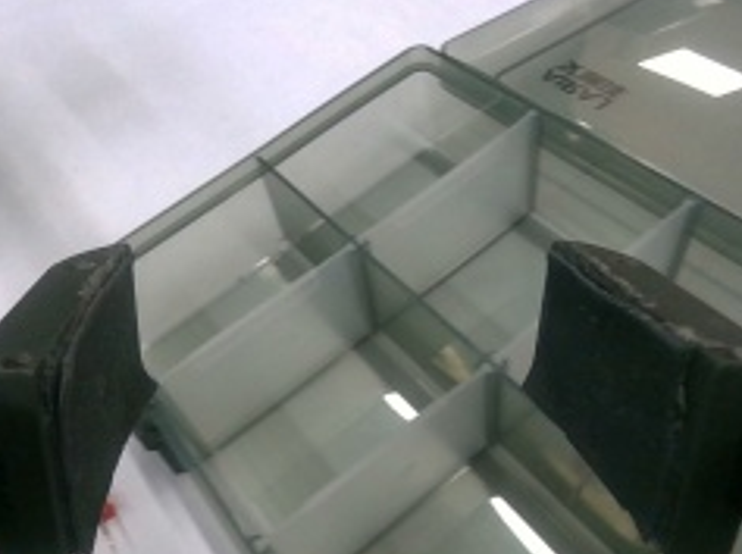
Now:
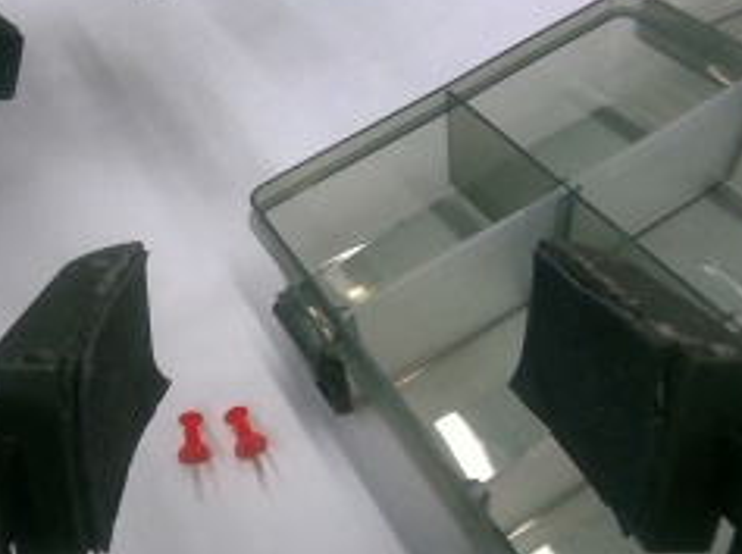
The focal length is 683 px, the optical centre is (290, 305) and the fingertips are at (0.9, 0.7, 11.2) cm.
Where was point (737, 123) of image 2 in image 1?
[521, 165]
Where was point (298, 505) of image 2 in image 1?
out of view
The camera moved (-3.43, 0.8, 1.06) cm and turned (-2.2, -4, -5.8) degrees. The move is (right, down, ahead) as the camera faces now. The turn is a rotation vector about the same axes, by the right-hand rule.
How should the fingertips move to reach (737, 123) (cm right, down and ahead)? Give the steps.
Same point in image 1: (521, 165)
Lens distortion: small
With the camera's turn undone = (521, 165) rotated by (2.2, 4, 5.8) degrees = (593, 161)
Disparity in x = 593 - 737 = -144 px
Pixels from centre = 593 - 290 = 303 px
Depth = (focal length * move right - pixels from centre * move ahead) / disparity = (683 * (-3.43) - 303 * 1.06) / (-144) = (-2342.69 - 321.18) / (-144) = -2663.87 / (-144) = 18.5 cm
Right of the camera = (x - centre x) * depth / focal length = (737 - 290) * 18.5 / 683 = 12.1 cm
Down from the camera = (y - centre y) * depth / focal length = (123 - 305) * 18.5 / 683 = -4.9 cm
From the fingertips = (right, down, depth) - fingertips = (12.1, -4.9, 18.5) - (0.9, 0.7, 11.2) = (11.2, -5.6, 7.3) cm
Would closing now pinch that exact spot? no
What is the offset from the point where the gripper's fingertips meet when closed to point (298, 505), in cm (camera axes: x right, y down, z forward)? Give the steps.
Same point in image 1: out of view, so can't triangulate
Estimated depth ≈ 17.5 cm
Right of the camera = (x - centre x) * depth / focal length = (298 - 290) * 17.5 / 683 = 0.2 cm
Down from the camera = (y - centre y) * depth / focal length = (505 - 305) * 17.5 / 683 = 5.1 cm
From the fingertips = (right, down, depth) - fingertips = (0.2, 5.1, 17.5) - (0.9, 0.7, 11.2) = (-0.7, 4.4, 6.3) cm
Would closing now pinch that exact spot? no
